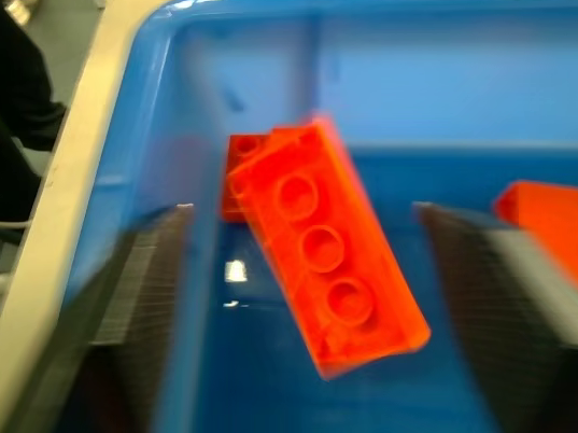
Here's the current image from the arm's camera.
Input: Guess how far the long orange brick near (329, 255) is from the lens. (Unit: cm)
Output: It's about 11.4 cm away.
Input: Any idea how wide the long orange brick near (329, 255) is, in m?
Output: About 0.031 m across.
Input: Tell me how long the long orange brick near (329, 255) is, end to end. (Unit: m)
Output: I'd put the long orange brick near (329, 255) at 0.069 m.
